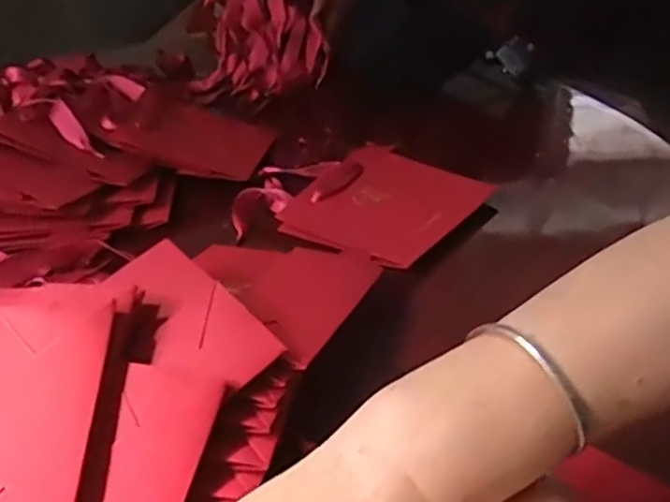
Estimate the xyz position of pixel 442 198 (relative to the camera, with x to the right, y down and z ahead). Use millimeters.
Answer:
(92, -45, 584)

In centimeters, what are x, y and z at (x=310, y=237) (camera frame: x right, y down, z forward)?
(-2.1, -1.1, 56.8)

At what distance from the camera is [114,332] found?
0.38m

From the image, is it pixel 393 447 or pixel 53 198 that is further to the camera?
pixel 53 198

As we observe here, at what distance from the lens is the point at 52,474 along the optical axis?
31.9 cm

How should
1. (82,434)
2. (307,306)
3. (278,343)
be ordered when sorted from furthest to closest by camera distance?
1. (307,306)
2. (278,343)
3. (82,434)

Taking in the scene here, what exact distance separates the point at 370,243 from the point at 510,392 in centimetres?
30.4

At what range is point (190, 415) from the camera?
13.72 inches

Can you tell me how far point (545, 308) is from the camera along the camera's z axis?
261mm

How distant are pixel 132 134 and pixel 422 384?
509mm

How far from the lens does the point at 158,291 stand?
42.4 cm

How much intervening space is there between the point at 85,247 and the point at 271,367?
252mm

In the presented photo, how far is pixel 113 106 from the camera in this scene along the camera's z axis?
73.0 cm

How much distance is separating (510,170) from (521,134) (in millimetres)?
96

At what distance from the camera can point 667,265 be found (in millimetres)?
252

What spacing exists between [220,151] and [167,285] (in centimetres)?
30.9

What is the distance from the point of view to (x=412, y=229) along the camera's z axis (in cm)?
55.6

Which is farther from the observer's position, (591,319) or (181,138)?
(181,138)

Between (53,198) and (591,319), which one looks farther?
(53,198)

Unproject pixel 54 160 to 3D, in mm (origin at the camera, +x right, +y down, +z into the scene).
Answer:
(-264, -85, 642)

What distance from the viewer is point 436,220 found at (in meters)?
0.56

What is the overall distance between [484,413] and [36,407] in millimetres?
228

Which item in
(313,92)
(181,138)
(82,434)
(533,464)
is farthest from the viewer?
(313,92)
